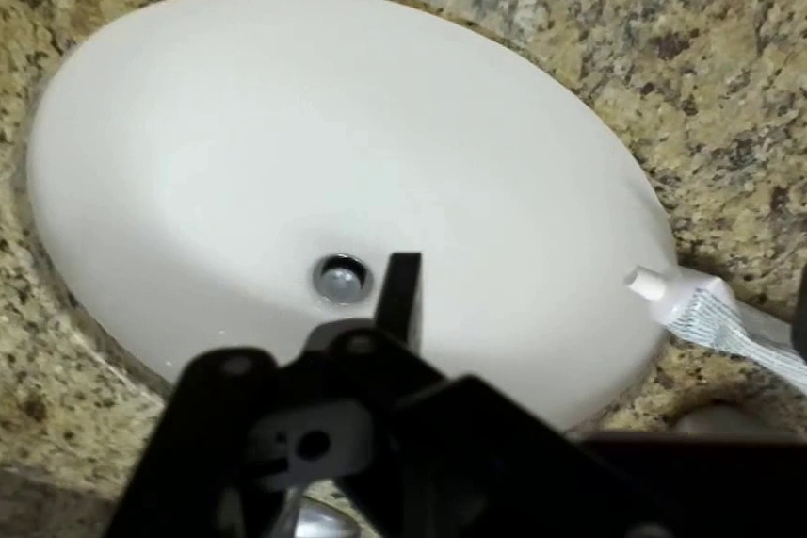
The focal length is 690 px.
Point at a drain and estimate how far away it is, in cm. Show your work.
Position in the image: (340, 270)
Edge pixels: (313, 278), (371, 278)
Span in pixels = 371 - 313 = 58 px
Physical span ≈ 3.9 cm
Depth = focal length · physical span / span in pixels = 690 · 3.9 / 58 = 46.4 cm
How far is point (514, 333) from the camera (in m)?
0.482
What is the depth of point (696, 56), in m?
0.361
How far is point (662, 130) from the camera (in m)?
0.381
